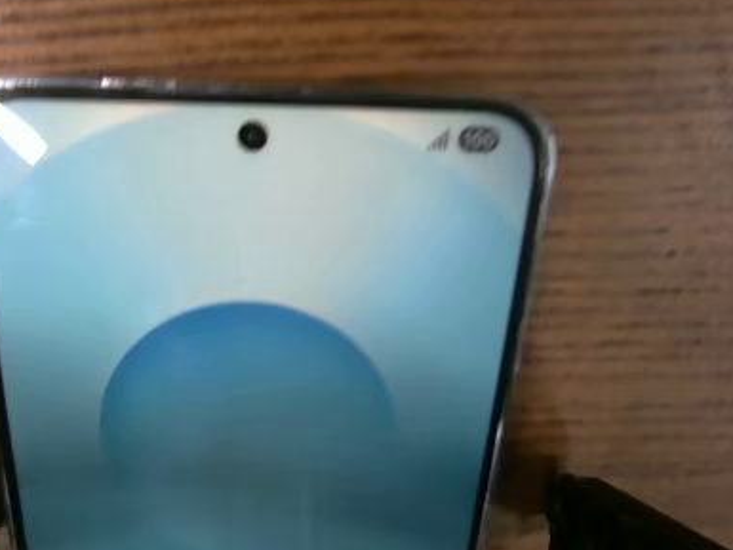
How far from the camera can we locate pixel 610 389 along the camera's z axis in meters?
0.10

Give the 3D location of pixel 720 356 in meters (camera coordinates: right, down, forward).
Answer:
(0.053, 0.013, 0.102)

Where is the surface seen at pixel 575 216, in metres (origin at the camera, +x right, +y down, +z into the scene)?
(0.029, -0.008, 0.090)

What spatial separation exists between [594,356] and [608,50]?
1.71 inches

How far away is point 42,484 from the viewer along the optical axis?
0.08m

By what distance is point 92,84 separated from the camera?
72 millimetres

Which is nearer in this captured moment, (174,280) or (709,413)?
(174,280)

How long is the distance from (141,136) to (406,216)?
1.30 inches

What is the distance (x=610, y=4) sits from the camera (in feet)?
0.27

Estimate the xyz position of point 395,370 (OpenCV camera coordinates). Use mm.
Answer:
(4, 13, 84)

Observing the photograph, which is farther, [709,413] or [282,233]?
[709,413]

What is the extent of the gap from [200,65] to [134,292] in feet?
0.10

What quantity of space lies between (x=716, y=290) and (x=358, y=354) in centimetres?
5.5

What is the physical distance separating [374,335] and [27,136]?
0.05 meters

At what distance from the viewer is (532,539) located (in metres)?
0.11

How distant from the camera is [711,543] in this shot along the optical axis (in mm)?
77

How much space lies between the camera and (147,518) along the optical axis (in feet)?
0.28

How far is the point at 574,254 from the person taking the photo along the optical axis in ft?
0.30

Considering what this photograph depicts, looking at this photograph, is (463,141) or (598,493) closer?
(463,141)

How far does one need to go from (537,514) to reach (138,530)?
6.5 cm

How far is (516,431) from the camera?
3.93 inches
